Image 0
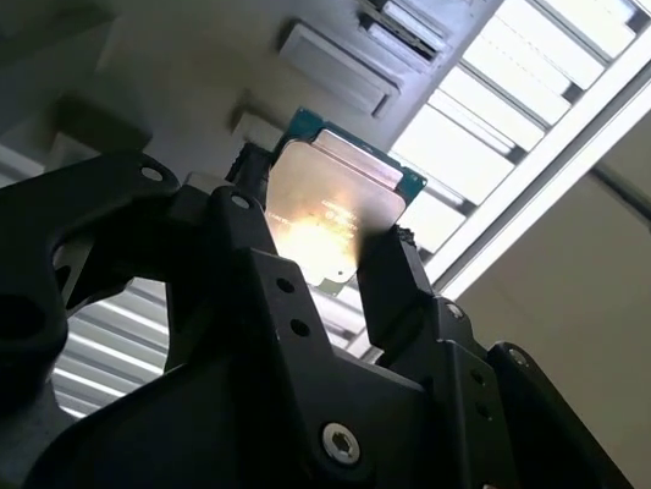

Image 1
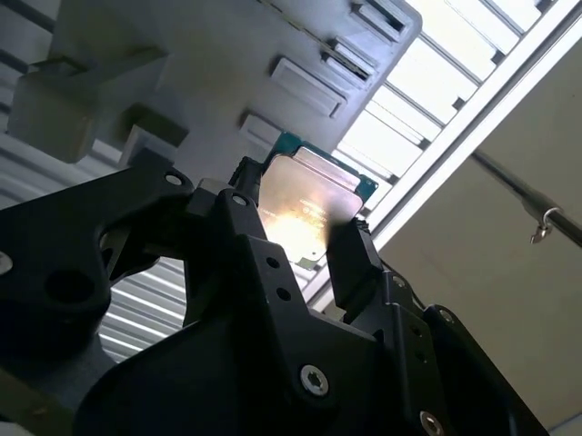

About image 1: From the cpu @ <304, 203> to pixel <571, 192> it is 148.1 cm.
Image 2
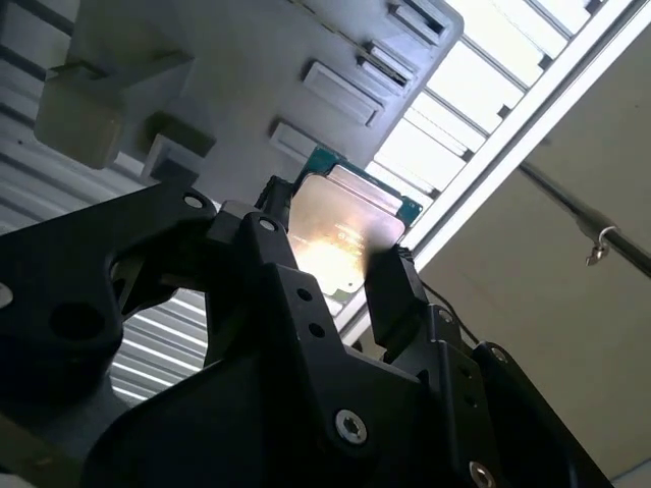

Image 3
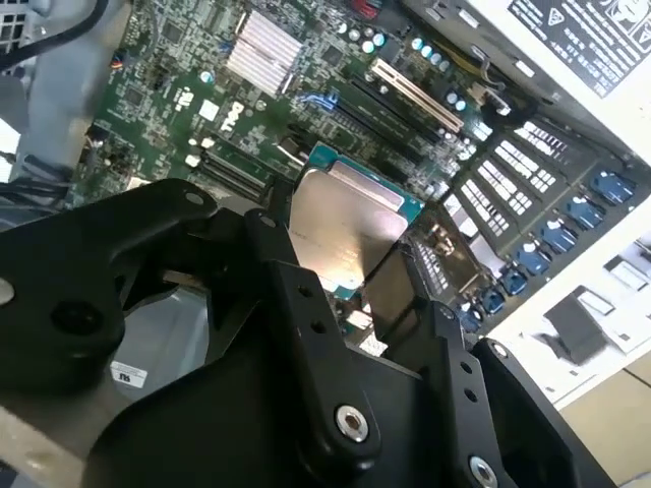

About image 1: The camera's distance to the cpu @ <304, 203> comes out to 13.9 cm.
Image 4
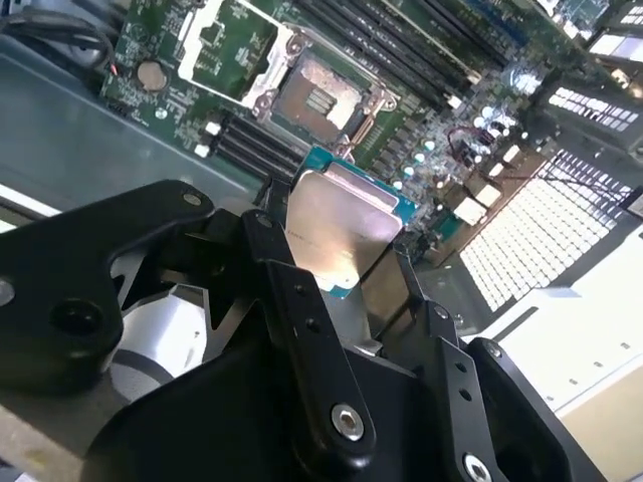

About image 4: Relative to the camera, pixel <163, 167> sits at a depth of 29.2 cm.
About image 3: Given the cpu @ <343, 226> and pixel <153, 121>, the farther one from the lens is pixel <153, 121>.
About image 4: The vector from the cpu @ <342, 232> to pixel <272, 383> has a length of 7.9 cm.
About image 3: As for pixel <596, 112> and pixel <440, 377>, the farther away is pixel <596, 112>.
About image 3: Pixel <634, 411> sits 196.5 cm from the camera.
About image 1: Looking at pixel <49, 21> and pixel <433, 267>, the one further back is pixel <433, 267>.
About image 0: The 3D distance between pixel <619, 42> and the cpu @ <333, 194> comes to 19.0 cm.
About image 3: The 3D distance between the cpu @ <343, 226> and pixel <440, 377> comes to 6.8 cm.
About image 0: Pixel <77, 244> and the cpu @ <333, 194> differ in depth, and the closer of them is pixel <77, 244>.
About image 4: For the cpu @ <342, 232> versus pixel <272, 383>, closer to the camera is pixel <272, 383>.
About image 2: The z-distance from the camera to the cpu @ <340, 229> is 14.1 cm.
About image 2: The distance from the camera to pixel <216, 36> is 26.5 cm.
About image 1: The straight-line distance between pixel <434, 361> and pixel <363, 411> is 2.6 cm.
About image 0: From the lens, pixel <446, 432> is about 8.0 cm away.
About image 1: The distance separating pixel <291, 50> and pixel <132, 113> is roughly 13.3 cm.
